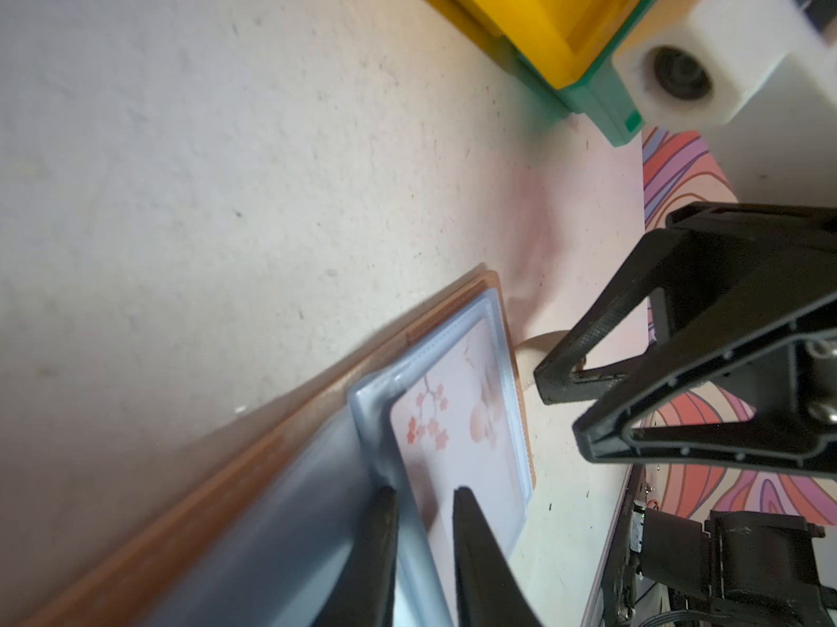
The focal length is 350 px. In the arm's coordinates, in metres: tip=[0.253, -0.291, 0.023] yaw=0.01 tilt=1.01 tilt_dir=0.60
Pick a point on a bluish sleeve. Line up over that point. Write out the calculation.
Bluish sleeve: at (370, 431)
Spot straight below the gripper: (402, 501)
Gap right in the picture ≈ -0.011 m
Gap up in the picture ≈ 0.020 m
Picture right, in the arm's axes = (cos(yaw), sin(yaw)) = (cos(0.01), sin(0.01)) = (1.000, 0.010)
Picture up, in the arm's axes = (-sin(yaw), cos(yaw)) = (-0.010, 1.000)
Move = gap right × picture right + gap up × picture up = -0.011 × (1.000, 0.010) + 0.020 × (-0.010, 1.000) = (-0.011, 0.020) m
Target = tip + move = (0.253, -0.291) + (-0.011, 0.020) = (0.242, -0.271) m
Distance to move = √((-0.011)² + 0.020²) = 0.023 m
Lined up to begin with (within 0.02 m)? 0.023 ≥ 0.02, so no
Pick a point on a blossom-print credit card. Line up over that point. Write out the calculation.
Blossom-print credit card: at (462, 435)
Spot straight below the gripper: (402, 501)
Gap right in the picture ≈ 0.032 m
Gap up in the picture ≈ 0.010 m
Picture right, in the arm's axes = (cos(yaw), sin(yaw)) = (cos(0.01), sin(0.01)) = (1.000, 0.010)
Picture up, in the arm's axes = (-sin(yaw), cos(yaw)) = (-0.010, 1.000)
Move = gap right × picture right + gap up × picture up = 0.032 × (1.000, 0.010) + 0.010 × (-0.010, 1.000) = (0.032, 0.010) m
Target = tip + move = (0.253, -0.291) + (0.032, 0.010) = (0.285, -0.281) m
Distance to move = √(0.032² + 0.010²) = 0.034 m
Lined up to begin with (within 0.02 m)? 0.034 ≥ 0.02, so no
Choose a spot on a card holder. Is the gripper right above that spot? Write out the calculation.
Card holder: at (254, 463)
Spot straight below the gripper: (402, 501)
Gap right in the picture ≈ -0.040 m
Gap up in the picture ≈ 0.020 m
Picture right, in the arm's axes = (cos(yaw), sin(yaw)) = (cos(0.01), sin(0.01)) = (1.000, 0.010)
Picture up, in the arm's axes = (-sin(yaw), cos(yaw)) = (-0.010, 1.000)
Move = gap right × picture right + gap up × picture up = -0.040 × (1.000, 0.010) + 0.020 × (-0.010, 1.000) = (-0.040, 0.020) m
Target = tip + move = (0.253, -0.291) + (-0.040, 0.020) = (0.213, -0.271) m
Distance to move = √((-0.040)² + 0.020²) = 0.045 m
Lined up (within 0.02 m)? 0.045 ≥ 0.02, so no
